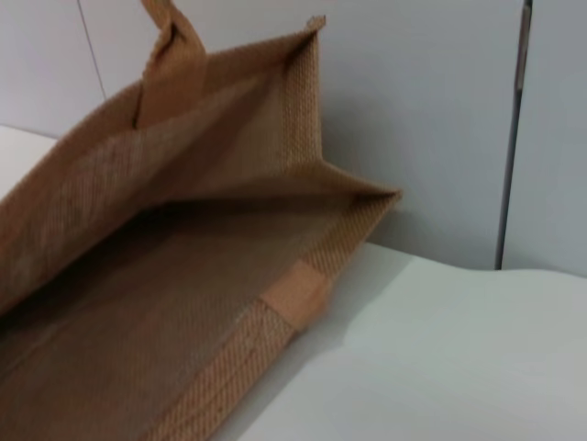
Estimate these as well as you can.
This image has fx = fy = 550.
Under 50 centimeters from the camera, the point at (217,313)?
1: No
2: Yes
Answer: 2
Determine the distance from the point at (520,408) to the open bag at (184,277).
1: 10.8 centimeters
2: 21.1 centimeters
3: 41.2 centimeters
Answer: 2
Which sits in front relative to the camera, the point at (313,372) or the point at (303,237)?
1: the point at (303,237)
2: the point at (313,372)
Answer: 2
Give the depth of the open bag at (184,277) relative to the camera.
1: 36.4 centimeters
2: 284.4 centimeters
3: 143.3 centimeters
4: 72.2 centimeters
Answer: 1
the point at (520,408) further from lens than the point at (537,289)
1: Yes
2: No
Answer: 2
If I drew a straight line from the point at (217,313) to the point at (435,17), how long would it be?
1: 21.9 centimeters
2: 11.3 centimeters
3: 5.9 centimeters
Answer: 1
What is the distance between the camera and the point at (435,17)?
1: 33.5 centimeters
2: 22.4 centimeters
3: 10.0 centimeters
4: 15.0 centimeters
Answer: 1
What's the depth to the point at (242,153)?
1: 17.4 centimeters
2: 35.5 centimeters
Answer: 2
